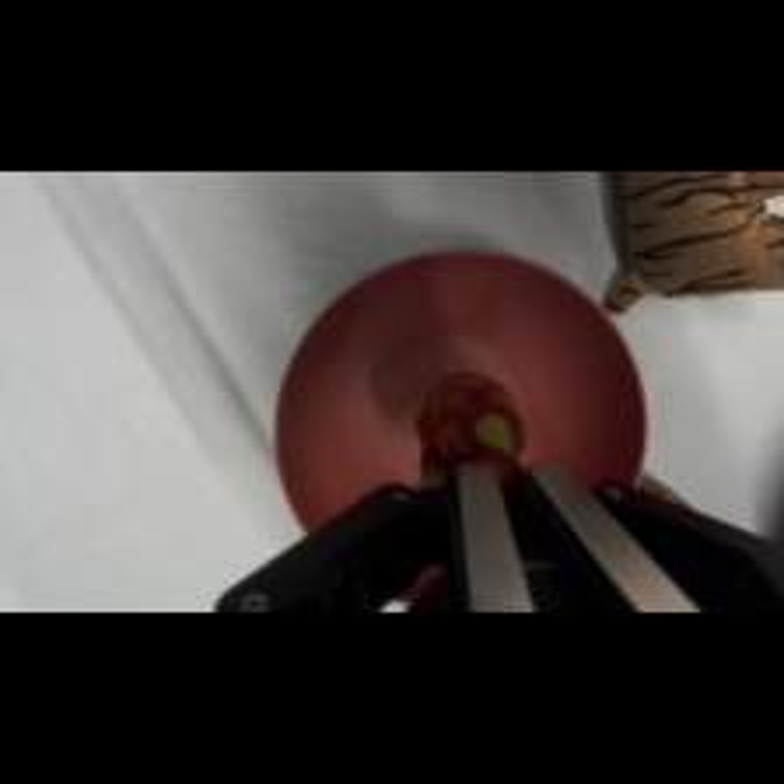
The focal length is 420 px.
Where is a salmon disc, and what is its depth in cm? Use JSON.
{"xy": [358, 376], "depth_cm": 24.4}
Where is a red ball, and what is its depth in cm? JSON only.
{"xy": [470, 418], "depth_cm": 14.2}
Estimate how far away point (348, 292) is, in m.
0.185
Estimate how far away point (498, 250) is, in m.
0.241
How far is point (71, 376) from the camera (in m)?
0.252
